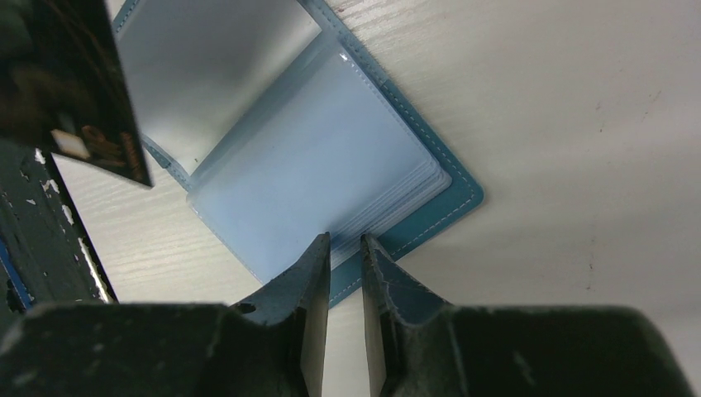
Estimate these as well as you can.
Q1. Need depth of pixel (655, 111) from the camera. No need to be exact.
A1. Roughly 12 centimeters.

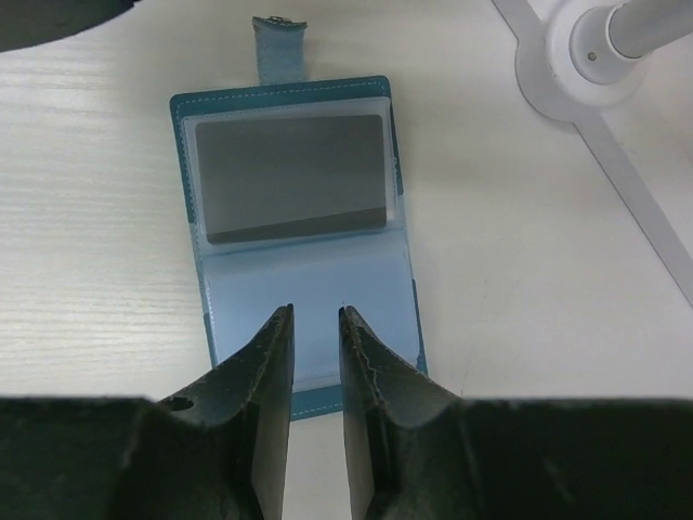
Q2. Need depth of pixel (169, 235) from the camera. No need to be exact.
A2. Roughly 21 centimeters.

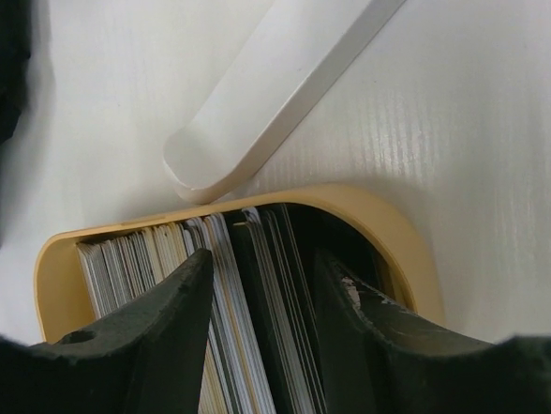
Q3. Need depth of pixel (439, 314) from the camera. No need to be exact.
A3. Roughly 14 centimeters.

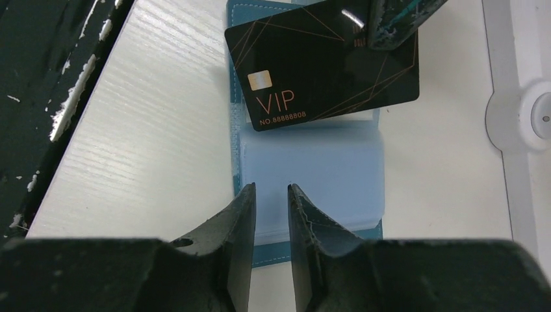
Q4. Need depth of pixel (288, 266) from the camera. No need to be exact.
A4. Roughly 18 centimeters.

